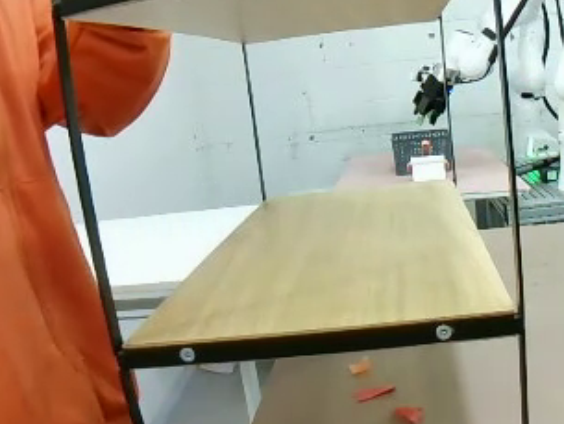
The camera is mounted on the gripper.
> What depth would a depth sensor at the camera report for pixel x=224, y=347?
about 0.32 meters
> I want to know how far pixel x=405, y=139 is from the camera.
about 2.21 meters
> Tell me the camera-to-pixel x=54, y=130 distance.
about 2.05 meters
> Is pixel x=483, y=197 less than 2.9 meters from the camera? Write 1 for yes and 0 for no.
1
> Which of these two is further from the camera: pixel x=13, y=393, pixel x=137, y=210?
pixel x=137, y=210
